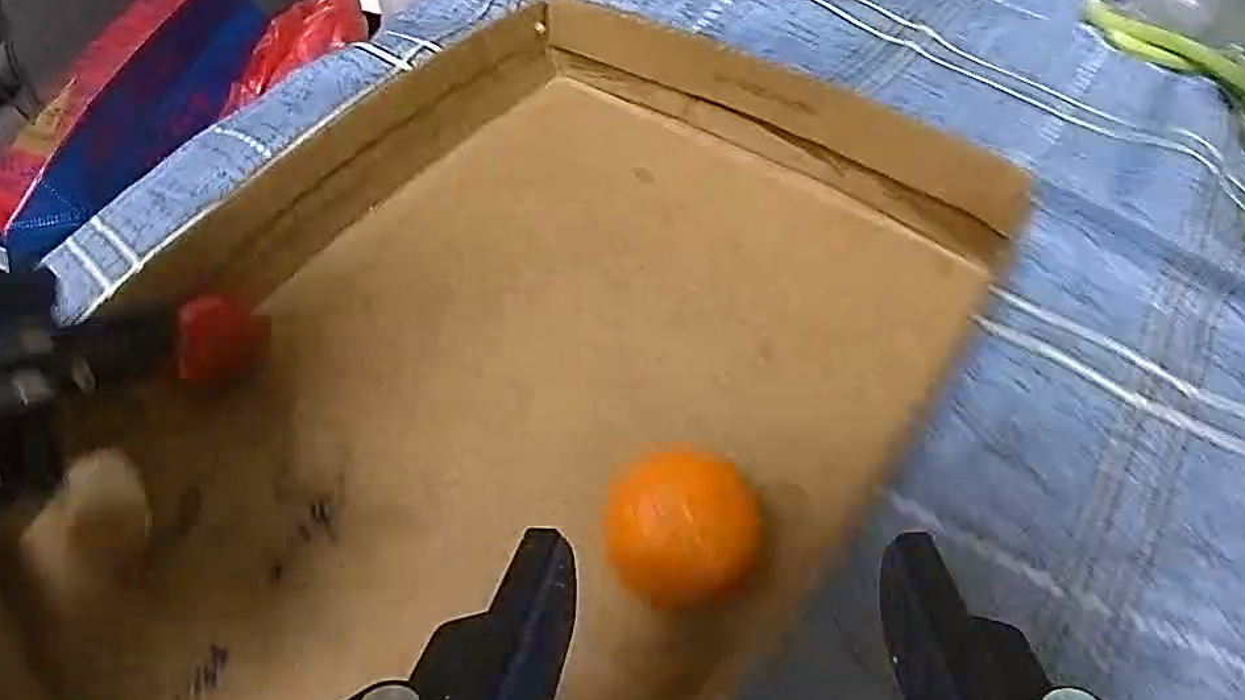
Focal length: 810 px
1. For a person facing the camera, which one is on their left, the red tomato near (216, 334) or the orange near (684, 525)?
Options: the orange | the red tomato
the orange
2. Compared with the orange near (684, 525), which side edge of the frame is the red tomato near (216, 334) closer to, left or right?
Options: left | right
left
